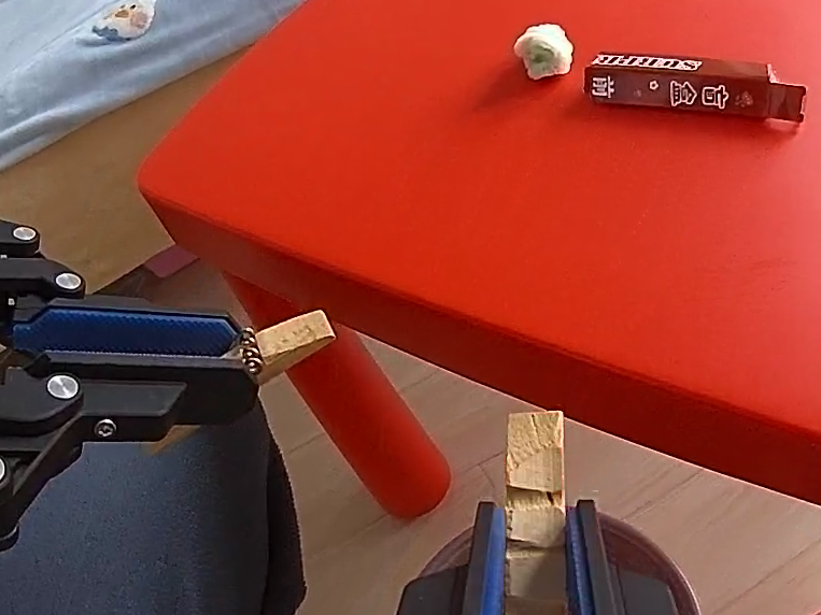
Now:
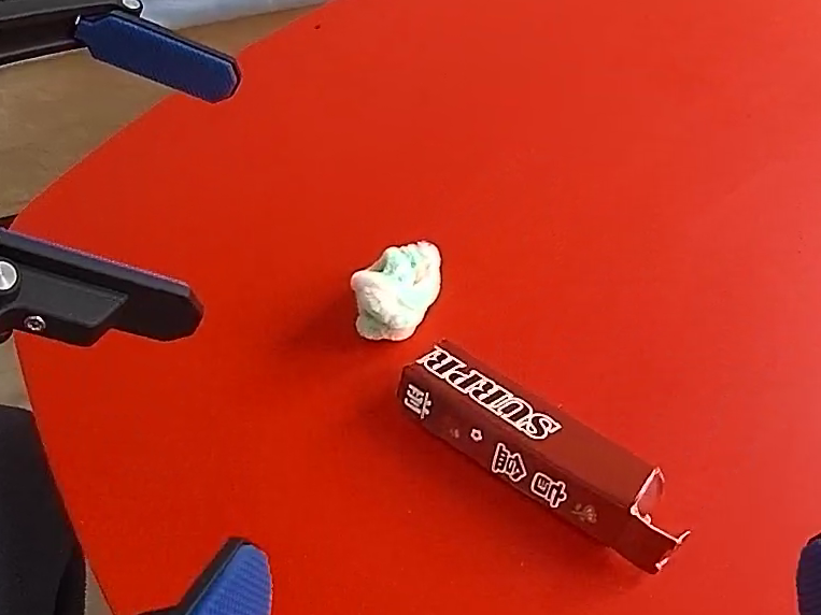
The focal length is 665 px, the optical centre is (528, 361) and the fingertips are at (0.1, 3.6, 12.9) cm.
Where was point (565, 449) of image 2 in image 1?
[713, 68]
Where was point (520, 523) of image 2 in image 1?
[702, 129]
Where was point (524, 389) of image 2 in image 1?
[667, 55]
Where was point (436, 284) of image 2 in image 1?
[567, 41]
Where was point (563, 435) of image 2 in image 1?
[706, 64]
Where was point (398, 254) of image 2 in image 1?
[537, 27]
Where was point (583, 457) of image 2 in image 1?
[726, 69]
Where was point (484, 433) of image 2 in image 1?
[659, 81]
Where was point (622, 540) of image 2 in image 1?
[772, 108]
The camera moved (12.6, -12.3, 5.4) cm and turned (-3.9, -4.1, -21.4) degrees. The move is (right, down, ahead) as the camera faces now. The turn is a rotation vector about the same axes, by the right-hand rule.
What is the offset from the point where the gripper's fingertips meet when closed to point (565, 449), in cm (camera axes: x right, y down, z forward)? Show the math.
In image 1: (713, 68)
Lens distortion: too large to triangulate
Estimated depth ≈ 18.1 cm
Right of the camera = (x − centre x) × depth ÷ focal length = (565 − 528) × 18.1 ÷ 665 = 1.0 cm
Down from the camera = (y − centre y) × depth ÷ focal length = (449 − 361) × 18.1 ÷ 665 = 2.4 cm
Offset = (right, down, depth) − fingertips = (1.0, 2.4, 18.1) − (0.1, 3.6, 12.9) = (0.9, -1.2, 5.2) cm
Between the fingers? no
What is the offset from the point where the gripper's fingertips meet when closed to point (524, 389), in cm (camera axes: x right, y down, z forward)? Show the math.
In image 1: (667, 55)
Lens distortion: too large to triangulate
Estimated depth ≈ 20.8 cm
Right of the camera = (x − centre x) × depth ÷ focal length = (524 − 528) × 20.8 ÷ 665 = -0.1 cm
Down from the camera = (y − centre y) × depth ÷ focal length = (389 − 361) × 20.8 ÷ 665 = 0.9 cm
Offset = (right, down, depth) − fingertips = (-0.1, 0.9, 20.8) − (0.1, 3.6, 12.9) = (-0.2, -2.7, 7.9) cm
Between the fingers? no
